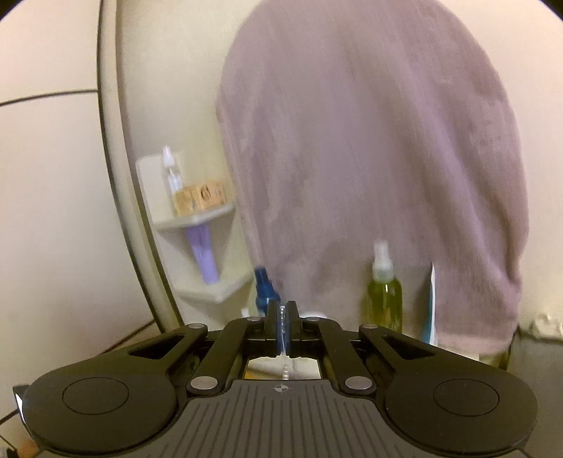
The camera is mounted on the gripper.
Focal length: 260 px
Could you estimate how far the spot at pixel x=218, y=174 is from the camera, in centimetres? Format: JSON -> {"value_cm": 44.5}
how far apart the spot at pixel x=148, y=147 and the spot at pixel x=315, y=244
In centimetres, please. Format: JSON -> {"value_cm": 44.9}
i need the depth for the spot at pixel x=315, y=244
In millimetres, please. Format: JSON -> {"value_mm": 380}
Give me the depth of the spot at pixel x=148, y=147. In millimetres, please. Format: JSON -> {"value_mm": 530}
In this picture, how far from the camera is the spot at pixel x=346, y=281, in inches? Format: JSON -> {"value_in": 14.8}
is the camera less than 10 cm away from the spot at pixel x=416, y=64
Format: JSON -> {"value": false}
